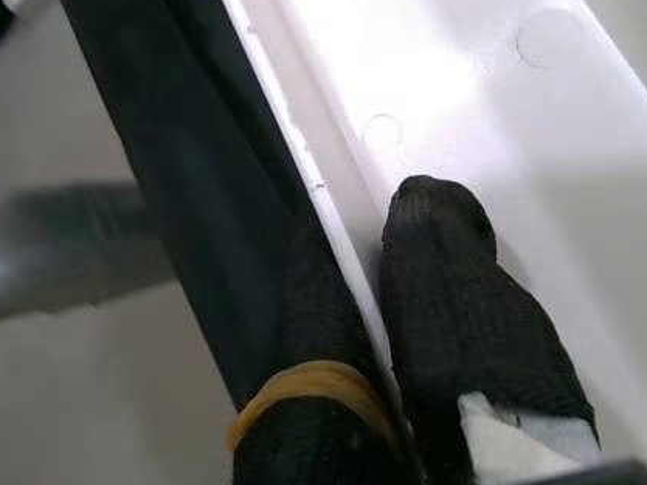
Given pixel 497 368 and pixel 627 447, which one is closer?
pixel 497 368

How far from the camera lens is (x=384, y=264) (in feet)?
0.24

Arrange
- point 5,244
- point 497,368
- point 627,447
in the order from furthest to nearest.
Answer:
point 5,244 → point 627,447 → point 497,368

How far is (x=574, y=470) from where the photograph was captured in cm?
6.1

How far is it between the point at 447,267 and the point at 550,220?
6.2 cm

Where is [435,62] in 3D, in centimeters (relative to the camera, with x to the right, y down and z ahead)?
(2.4, -3.9, 13.5)

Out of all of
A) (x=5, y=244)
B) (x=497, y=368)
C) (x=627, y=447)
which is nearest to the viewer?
(x=497, y=368)

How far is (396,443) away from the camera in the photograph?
0.07 m

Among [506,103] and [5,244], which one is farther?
[5,244]

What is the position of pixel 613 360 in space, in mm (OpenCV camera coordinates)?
(52, 21, 113)

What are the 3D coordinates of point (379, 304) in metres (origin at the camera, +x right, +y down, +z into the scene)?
(0.006, 0.007, 0.072)

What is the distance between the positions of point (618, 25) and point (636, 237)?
0.04m

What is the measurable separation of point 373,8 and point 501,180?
5.1 centimetres

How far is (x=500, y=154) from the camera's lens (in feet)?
0.41

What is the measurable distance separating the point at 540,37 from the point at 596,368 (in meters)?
0.07

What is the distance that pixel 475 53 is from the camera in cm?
13.3

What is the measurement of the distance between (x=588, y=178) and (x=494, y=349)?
74mm

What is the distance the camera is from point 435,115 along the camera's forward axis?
0.13 metres

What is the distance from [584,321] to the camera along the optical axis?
11.5cm

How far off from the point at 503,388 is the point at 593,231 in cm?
7.2

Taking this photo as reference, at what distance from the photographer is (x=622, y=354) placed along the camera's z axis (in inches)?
4.47

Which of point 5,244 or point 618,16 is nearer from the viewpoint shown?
point 618,16

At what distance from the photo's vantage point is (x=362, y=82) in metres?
0.14
